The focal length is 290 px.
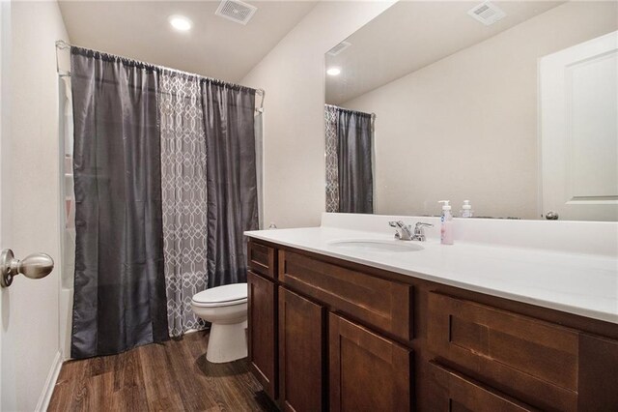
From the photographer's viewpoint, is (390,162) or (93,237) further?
(93,237)

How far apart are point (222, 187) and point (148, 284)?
944 millimetres

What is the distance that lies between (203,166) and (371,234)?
1564 millimetres

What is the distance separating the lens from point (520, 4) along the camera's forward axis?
109cm

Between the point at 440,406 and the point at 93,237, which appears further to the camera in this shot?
the point at 93,237

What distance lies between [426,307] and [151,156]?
2211 mm

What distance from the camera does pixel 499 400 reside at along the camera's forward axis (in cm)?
59

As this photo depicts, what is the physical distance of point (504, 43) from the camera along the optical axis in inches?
45.0

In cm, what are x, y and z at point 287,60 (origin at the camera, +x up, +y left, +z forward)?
(119, 18, 239)

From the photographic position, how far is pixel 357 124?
1.81 meters

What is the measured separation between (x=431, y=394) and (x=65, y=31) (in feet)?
10.3

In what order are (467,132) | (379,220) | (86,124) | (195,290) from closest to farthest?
(467,132), (379,220), (86,124), (195,290)

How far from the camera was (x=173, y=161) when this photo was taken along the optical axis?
91.5 inches

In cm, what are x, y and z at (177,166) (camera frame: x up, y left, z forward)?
(31, 105, 233)

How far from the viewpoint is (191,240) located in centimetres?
238

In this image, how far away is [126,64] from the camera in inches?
84.9

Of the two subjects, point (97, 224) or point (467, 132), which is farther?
point (97, 224)

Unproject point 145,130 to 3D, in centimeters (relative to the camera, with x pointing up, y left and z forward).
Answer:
(58, 124, 222)

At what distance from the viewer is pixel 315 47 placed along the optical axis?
2.08m

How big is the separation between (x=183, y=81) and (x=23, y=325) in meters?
1.92

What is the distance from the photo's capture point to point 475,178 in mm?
1231

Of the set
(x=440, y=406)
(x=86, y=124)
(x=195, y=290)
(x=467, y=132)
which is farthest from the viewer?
(x=195, y=290)

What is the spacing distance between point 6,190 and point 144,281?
190cm
